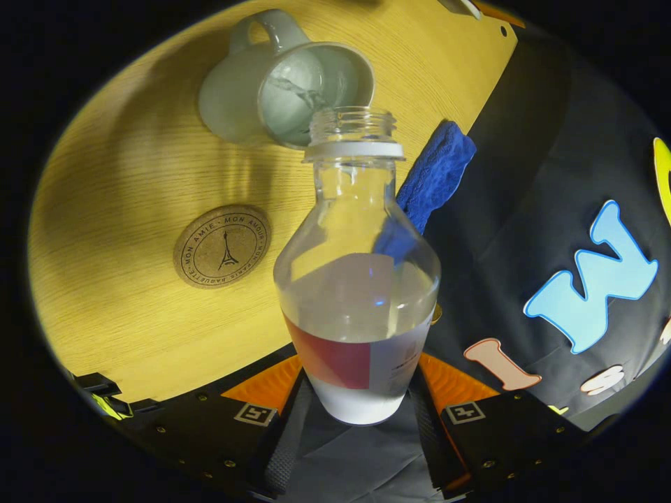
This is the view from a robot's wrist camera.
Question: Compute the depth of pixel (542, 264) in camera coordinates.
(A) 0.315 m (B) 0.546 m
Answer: A

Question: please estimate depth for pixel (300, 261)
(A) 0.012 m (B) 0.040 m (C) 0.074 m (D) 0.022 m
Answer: C

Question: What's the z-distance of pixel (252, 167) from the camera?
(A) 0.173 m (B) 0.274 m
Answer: A

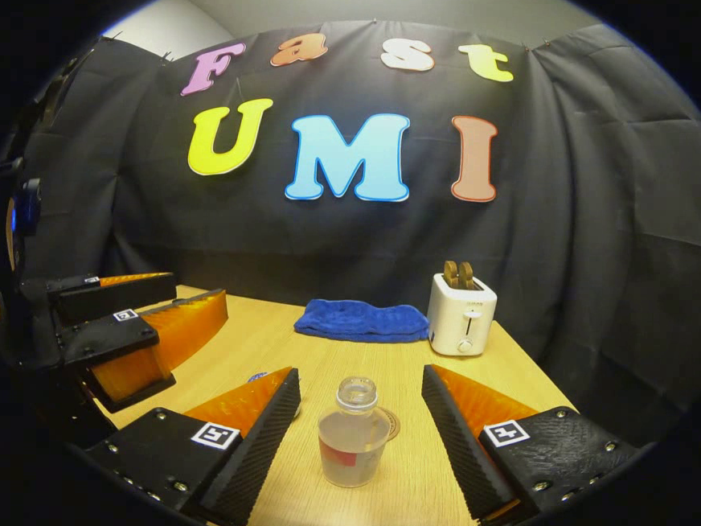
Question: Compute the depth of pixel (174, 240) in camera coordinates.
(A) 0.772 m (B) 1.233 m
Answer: A

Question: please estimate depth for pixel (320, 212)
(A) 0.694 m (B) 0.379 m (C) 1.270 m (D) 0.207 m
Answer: A

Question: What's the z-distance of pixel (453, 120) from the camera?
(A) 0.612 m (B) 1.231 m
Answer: A

